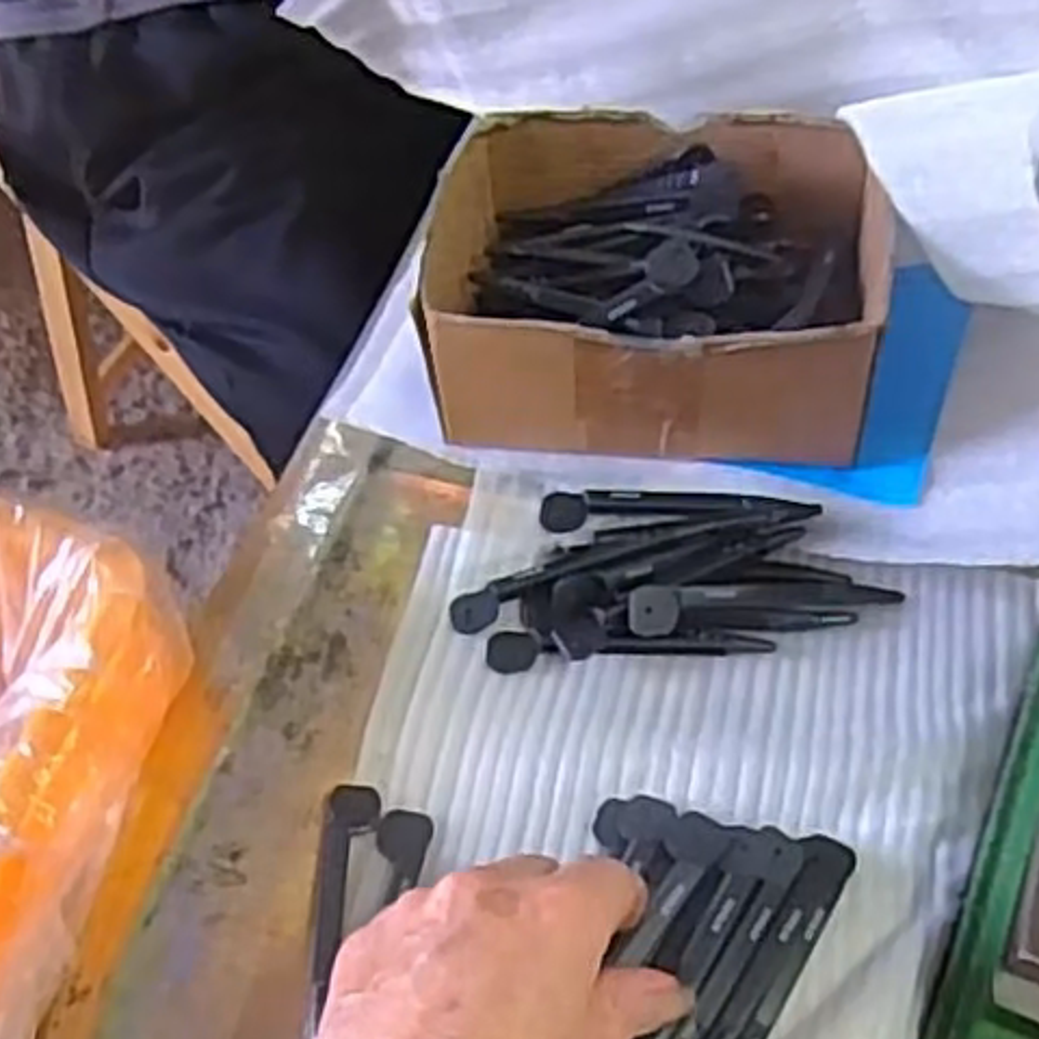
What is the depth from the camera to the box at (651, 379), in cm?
51.1
